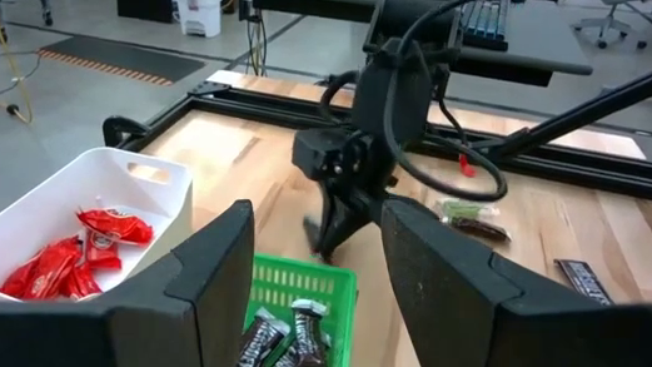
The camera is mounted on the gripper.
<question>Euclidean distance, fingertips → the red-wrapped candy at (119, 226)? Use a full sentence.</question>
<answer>Distance from the claw tips to the red-wrapped candy at (119, 226) is estimated at 376 mm.</answer>
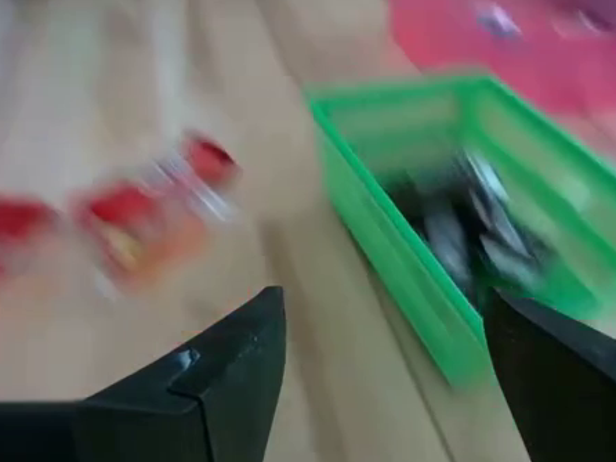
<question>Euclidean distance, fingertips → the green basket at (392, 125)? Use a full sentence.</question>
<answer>Distance from the claw tips to the green basket at (392, 125) is estimated at 156 mm.</answer>
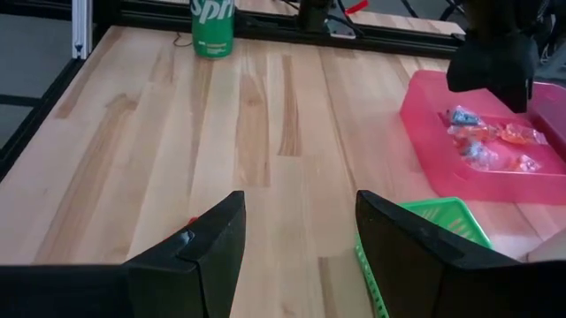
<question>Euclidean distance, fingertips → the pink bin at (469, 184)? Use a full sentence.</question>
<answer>Distance from the claw tips to the pink bin at (469, 184) is estimated at 296 mm.</answer>
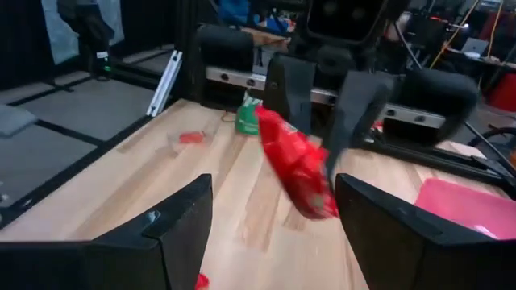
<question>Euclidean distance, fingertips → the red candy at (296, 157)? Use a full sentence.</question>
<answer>Distance from the claw tips to the red candy at (296, 157) is estimated at 26 mm.</answer>
